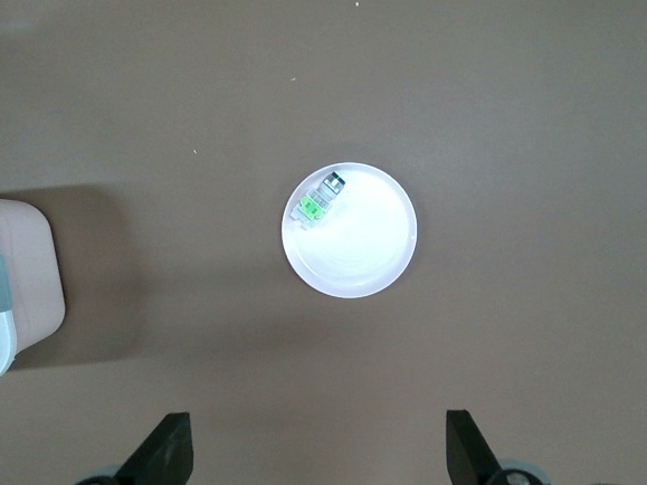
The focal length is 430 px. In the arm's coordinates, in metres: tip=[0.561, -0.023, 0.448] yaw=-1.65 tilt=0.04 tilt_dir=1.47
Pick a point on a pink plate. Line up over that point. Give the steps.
Pink plate: at (363, 254)
Spot straight below the gripper: (349, 268)
Error right in the image ≈ 0.020 m
Error up in the image ≈ 0.020 m
Image right, in the arm's axes = (cos(yaw), sin(yaw)) = (cos(-1.65), sin(-1.65)) = (-0.079, -0.997)
Image up, in the arm's axes = (-sin(yaw), cos(yaw)) = (0.997, -0.079)
Move = error right * image right + error up * image up = 0.020 * (-0.079, -0.997) + 0.020 * (0.997, -0.079) = (0.018, -0.022) m
Goal = tip + move = (0.561, -0.023) + (0.018, -0.022) = (0.579, -0.045) m
Distance to move = sqrt(0.018^2 + (-0.022)^2) = 0.028 m
Lined up already (within 0.02 m)? 0.028 >= 0.02, so no
